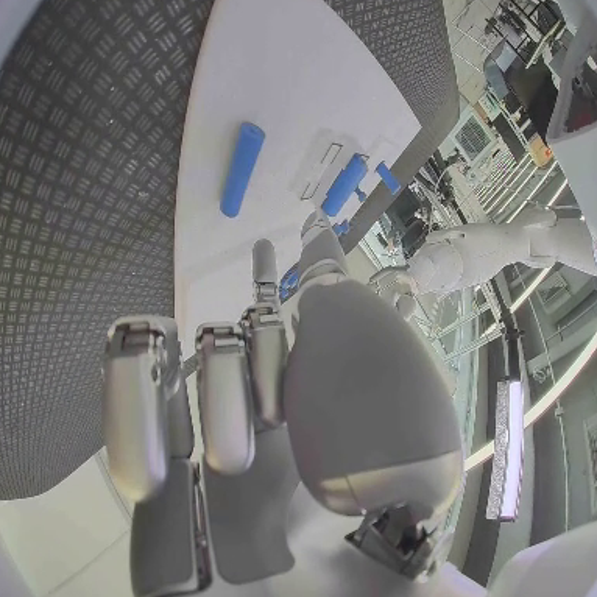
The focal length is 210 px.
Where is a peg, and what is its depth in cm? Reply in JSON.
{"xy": [242, 167], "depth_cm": 10.6}
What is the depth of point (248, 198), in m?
0.154
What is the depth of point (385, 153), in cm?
27.7
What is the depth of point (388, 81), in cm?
14.8
